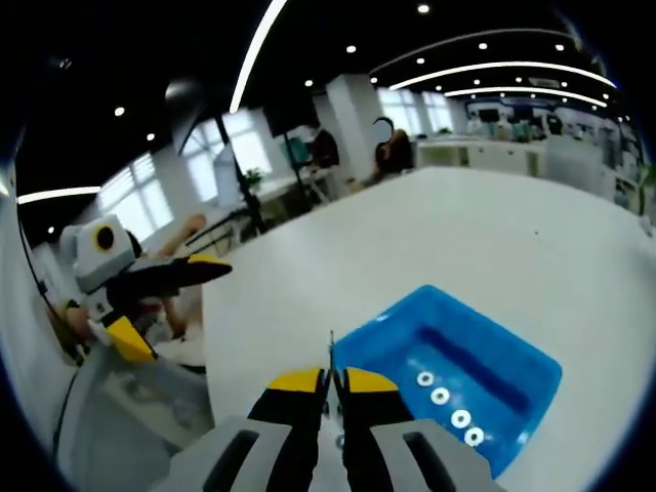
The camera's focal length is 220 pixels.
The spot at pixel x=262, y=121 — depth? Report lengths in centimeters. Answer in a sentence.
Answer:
The camera depth at the spot at pixel x=262, y=121 is 323.2 centimeters.
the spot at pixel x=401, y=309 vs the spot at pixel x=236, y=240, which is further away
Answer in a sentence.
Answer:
Between the spot at pixel x=236, y=240 and the spot at pixel x=401, y=309, the one that lies farther from the camera is the spot at pixel x=236, y=240.
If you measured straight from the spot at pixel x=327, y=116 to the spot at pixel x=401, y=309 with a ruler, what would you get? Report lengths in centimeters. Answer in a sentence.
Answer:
As the crow flies, the spot at pixel x=327, y=116 to the spot at pixel x=401, y=309 is 454.8 centimeters.
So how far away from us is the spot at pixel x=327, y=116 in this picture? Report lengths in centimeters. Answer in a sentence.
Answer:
From where the picture was taken, the spot at pixel x=327, y=116 is about 364.0 centimeters away.
